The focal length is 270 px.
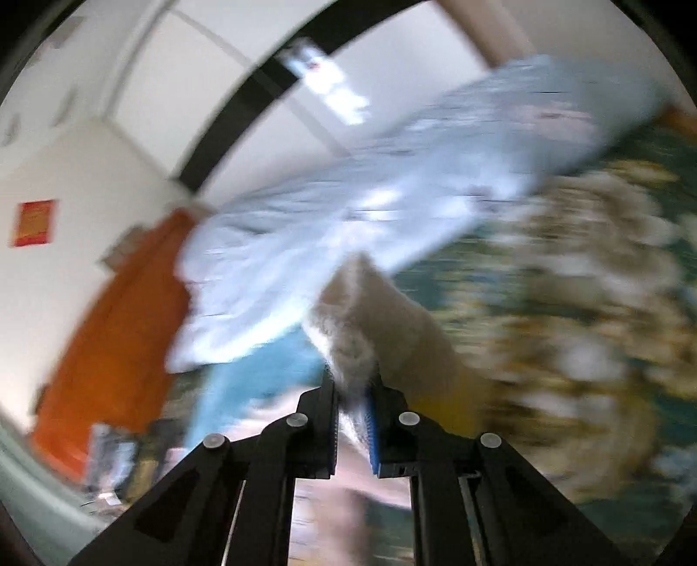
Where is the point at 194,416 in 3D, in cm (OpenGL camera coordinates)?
(-49.7, -38.0, -71.1)

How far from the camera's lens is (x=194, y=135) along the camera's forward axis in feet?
4.329

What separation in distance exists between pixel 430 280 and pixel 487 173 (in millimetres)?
196

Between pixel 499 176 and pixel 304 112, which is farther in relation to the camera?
pixel 304 112

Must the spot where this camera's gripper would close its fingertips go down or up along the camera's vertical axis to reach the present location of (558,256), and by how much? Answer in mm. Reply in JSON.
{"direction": "up", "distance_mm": 88}

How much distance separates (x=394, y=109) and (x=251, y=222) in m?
0.977

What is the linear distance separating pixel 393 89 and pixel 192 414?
1719 mm

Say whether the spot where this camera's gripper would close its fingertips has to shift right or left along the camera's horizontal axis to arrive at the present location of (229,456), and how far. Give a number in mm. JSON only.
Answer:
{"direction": "left", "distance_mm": 35}

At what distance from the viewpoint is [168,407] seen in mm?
957

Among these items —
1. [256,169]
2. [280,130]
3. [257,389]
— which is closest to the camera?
[257,389]

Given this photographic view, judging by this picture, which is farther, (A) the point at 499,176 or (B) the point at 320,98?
(B) the point at 320,98

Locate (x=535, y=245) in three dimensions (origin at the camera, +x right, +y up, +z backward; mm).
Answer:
(241, 70, -276)

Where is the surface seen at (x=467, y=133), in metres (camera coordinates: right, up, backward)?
(0.243, 0.336, -0.426)

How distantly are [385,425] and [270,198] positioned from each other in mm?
1119

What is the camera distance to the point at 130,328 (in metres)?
0.986

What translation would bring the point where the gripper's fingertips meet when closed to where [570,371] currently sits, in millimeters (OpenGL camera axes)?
(201, -29, -44)

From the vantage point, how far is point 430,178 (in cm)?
43.2

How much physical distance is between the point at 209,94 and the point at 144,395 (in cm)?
172.8

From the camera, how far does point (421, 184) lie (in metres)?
0.446

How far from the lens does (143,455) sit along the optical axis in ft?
1.694

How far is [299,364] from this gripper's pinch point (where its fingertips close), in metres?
0.383

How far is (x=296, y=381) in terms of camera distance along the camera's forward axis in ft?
1.518

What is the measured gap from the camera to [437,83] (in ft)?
3.305

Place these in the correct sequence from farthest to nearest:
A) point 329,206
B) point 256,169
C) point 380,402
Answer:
point 256,169 > point 329,206 > point 380,402

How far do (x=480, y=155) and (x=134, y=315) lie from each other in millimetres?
1485

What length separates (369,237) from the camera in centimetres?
48.4

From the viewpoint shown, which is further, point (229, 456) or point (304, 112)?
point (304, 112)
